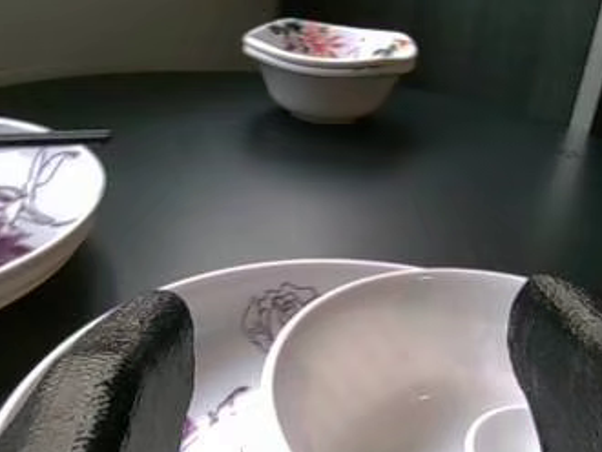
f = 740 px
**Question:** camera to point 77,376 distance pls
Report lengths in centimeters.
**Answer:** 7.0 cm.

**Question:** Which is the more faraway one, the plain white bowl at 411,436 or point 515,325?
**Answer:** The plain white bowl at 411,436.

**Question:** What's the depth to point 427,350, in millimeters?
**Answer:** 241 mm.

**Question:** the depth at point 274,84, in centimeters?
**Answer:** 52.2 cm.

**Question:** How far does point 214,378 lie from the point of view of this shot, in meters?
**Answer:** 0.257 m.

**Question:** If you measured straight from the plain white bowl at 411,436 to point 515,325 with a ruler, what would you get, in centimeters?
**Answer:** 13.1 cm.

